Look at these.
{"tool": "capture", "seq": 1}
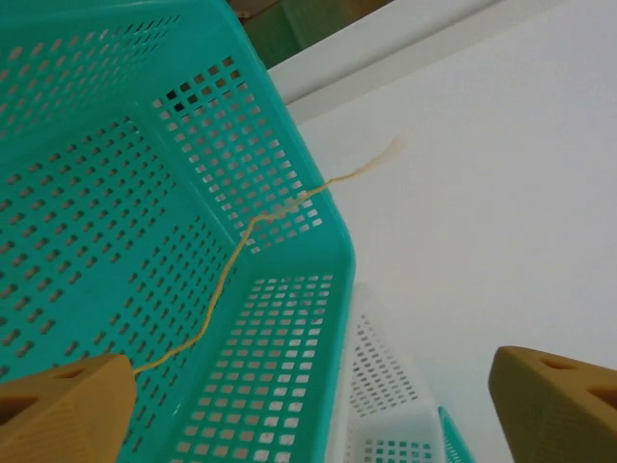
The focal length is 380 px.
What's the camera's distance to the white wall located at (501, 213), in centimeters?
41.1
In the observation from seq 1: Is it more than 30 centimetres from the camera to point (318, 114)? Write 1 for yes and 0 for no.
1
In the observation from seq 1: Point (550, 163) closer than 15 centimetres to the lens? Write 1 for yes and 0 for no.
0
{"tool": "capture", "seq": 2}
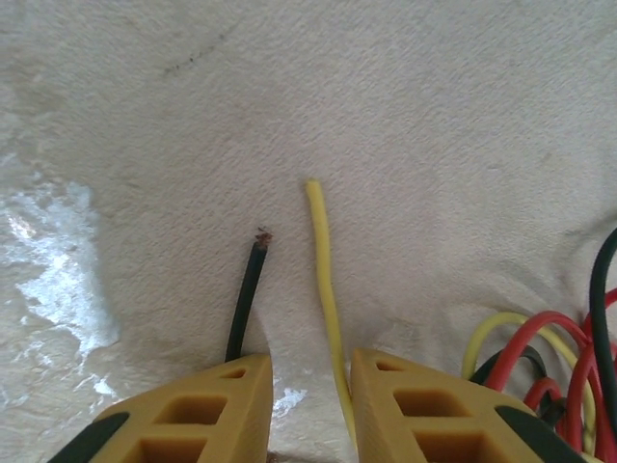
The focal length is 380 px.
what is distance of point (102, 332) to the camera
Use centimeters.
8.0
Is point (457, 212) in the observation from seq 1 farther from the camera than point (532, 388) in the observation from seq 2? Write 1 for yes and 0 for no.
1
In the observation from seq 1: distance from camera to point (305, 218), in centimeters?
35.6
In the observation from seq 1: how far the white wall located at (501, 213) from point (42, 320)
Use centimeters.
42.1
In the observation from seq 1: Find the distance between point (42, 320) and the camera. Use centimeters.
20.0
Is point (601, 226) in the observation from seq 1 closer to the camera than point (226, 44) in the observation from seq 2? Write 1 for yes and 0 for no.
0
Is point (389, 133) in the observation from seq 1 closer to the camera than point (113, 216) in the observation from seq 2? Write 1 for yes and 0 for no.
0
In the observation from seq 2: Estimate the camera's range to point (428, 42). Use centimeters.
7.6
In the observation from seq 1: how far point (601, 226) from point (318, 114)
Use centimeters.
32.2
